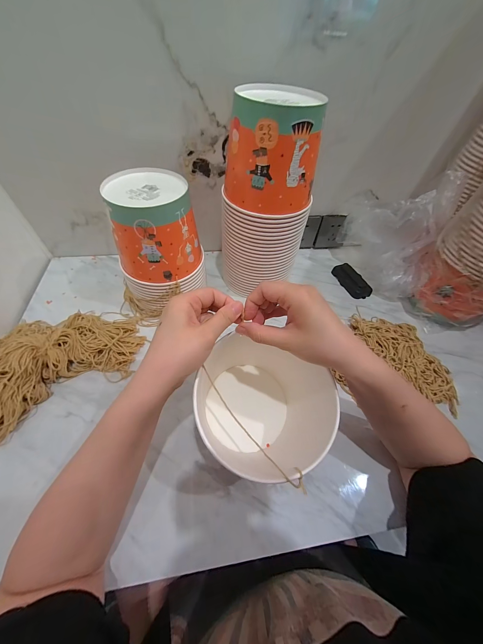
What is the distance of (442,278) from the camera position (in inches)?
18.06

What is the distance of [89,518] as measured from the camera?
8.32 inches

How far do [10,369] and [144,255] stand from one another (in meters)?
0.262

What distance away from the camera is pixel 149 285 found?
434 millimetres

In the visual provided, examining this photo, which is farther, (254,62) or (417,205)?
(417,205)

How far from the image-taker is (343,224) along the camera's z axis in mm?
591

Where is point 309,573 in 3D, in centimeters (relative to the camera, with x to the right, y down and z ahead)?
(7.8, 28.9, 27.1)

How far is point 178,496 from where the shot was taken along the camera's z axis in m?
0.319

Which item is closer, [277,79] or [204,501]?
[204,501]

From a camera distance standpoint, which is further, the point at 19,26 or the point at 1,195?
the point at 1,195

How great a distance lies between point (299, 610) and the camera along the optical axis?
23.3 centimetres

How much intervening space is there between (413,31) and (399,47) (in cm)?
2.1

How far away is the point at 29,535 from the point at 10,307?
1.386ft

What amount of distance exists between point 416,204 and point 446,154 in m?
0.175

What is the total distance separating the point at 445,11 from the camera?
1.185 ft

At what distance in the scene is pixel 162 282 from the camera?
42.6cm

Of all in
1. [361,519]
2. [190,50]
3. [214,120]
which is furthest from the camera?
[214,120]

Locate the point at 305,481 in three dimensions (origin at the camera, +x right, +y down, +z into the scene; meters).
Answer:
(0.093, 0.230, 0.338)

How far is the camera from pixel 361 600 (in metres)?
0.235

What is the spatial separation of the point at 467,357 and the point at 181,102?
0.727 m

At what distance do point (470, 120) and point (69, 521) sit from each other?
862mm

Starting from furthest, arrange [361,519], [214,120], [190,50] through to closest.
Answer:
[214,120] → [190,50] → [361,519]

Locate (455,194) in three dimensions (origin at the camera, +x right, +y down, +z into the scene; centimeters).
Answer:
(40.9, -24.5, 45.0)
